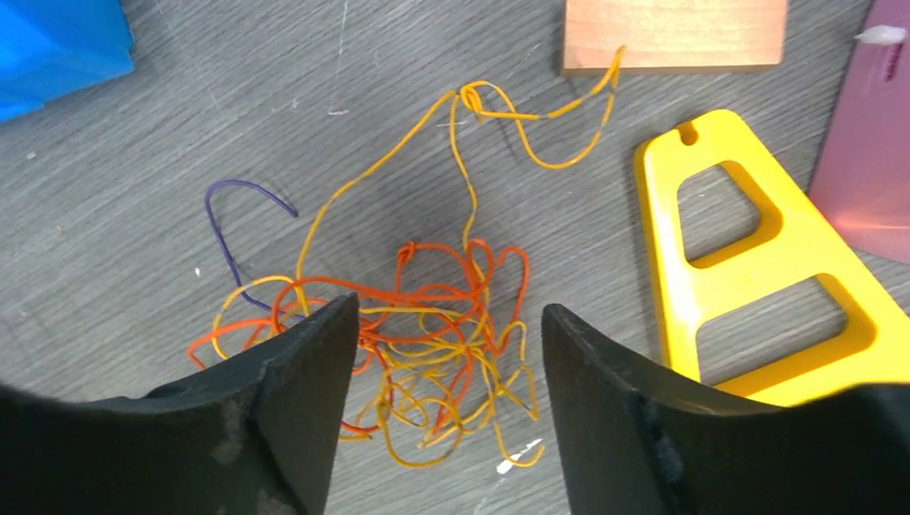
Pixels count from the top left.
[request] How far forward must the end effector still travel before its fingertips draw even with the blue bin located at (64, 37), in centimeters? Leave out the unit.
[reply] 6.5
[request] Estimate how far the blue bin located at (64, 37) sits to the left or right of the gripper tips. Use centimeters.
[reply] left by 12.2
